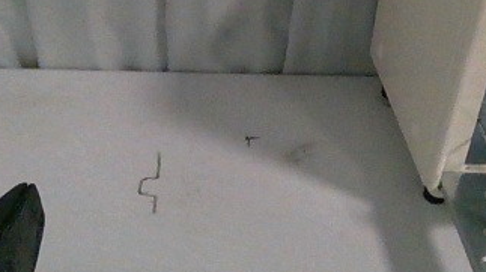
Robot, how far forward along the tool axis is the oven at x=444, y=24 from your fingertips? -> Roughly 288 millimeters.
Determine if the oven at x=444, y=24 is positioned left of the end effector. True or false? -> false
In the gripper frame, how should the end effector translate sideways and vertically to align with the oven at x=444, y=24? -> 145 millimeters right; 112 millimeters down.
